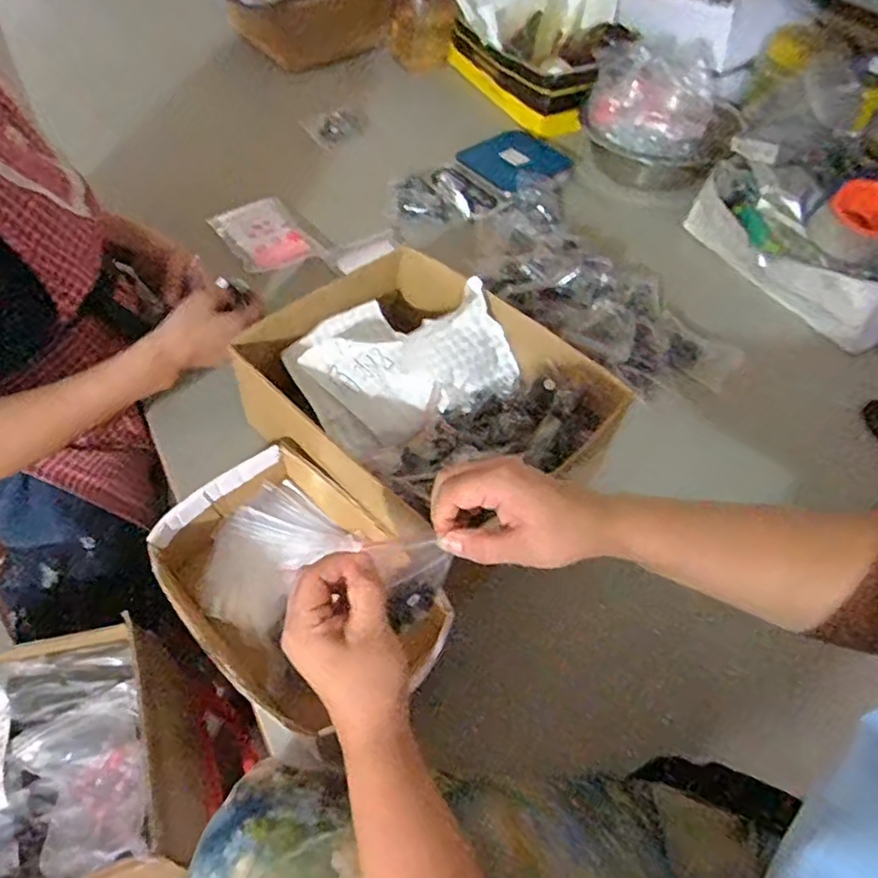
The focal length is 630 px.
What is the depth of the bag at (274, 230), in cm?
91.6
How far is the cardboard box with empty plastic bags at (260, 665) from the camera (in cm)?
57.5
